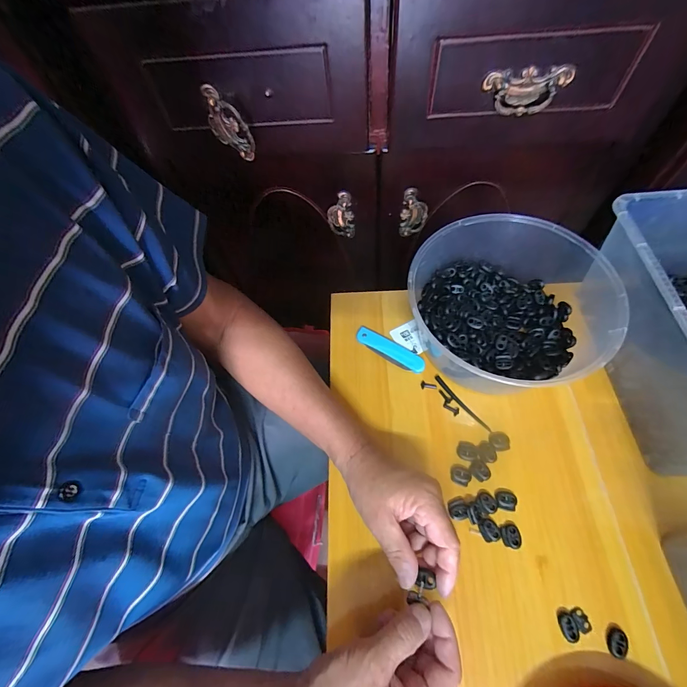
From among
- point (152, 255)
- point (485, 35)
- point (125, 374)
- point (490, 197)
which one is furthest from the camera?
point (490, 197)

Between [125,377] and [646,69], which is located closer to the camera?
[125,377]

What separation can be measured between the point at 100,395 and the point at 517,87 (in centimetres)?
48.1

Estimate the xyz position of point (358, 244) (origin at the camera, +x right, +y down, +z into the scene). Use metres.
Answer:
(0.027, -0.178, 0.616)

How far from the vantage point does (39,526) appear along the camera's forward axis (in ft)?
0.63

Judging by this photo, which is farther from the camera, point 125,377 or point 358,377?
point 358,377

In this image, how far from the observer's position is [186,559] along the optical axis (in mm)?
324

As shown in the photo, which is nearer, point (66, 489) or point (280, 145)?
point (66, 489)

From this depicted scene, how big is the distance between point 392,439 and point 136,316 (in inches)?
11.65

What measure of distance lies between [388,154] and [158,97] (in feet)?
0.93

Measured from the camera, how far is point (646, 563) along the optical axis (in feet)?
1.15

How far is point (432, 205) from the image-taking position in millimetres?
516

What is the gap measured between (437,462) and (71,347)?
0.36 m

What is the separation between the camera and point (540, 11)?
0.31m

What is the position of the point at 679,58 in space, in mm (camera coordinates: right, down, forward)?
(335, -284, 341)

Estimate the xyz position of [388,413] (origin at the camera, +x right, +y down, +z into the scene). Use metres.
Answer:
(0.056, 0.087, 0.425)

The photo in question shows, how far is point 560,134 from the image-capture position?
0.40 meters

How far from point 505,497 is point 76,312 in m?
0.42

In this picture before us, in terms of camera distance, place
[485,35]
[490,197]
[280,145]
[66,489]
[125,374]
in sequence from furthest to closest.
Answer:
[490,197] → [280,145] → [485,35] → [125,374] → [66,489]

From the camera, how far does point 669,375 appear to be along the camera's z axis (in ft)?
1.22

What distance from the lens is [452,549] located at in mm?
293

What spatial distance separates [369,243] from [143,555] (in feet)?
1.72

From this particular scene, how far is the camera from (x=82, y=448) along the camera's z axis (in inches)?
8.44
